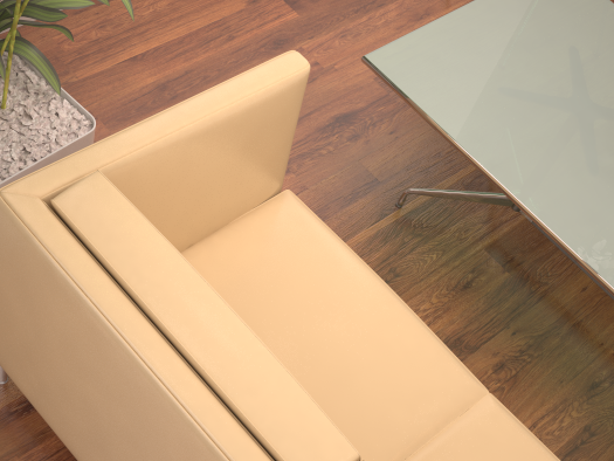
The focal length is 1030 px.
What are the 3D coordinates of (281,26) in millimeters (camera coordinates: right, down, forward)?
(-95, -728, 3828)

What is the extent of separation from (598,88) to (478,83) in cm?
39

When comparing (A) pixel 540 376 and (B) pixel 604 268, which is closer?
(B) pixel 604 268

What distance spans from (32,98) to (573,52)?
160 centimetres

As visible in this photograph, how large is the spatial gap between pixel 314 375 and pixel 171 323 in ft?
1.92

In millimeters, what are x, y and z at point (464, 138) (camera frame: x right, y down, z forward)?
(425, -244, 2866)

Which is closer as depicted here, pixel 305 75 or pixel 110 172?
pixel 110 172

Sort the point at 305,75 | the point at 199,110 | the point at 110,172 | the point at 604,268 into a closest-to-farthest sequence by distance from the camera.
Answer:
the point at 110,172 → the point at 199,110 → the point at 305,75 → the point at 604,268

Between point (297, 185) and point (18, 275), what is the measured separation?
1.38m

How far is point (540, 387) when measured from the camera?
10.3 feet

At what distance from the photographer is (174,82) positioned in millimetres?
3516

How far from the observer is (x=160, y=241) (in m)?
2.04

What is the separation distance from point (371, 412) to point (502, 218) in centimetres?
130

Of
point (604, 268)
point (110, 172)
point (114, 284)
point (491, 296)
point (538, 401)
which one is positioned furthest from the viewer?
point (491, 296)

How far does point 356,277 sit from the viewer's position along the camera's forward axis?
2.64 meters

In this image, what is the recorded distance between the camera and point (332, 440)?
1.86 metres

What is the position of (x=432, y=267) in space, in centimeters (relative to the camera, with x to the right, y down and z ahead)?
(40, 12, 331)

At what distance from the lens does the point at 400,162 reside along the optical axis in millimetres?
3563

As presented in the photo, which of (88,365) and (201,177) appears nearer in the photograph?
(88,365)

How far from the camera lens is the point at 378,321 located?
2.58 meters

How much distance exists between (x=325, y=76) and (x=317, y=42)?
17cm

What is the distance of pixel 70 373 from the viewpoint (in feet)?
7.14

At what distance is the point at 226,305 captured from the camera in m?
1.98
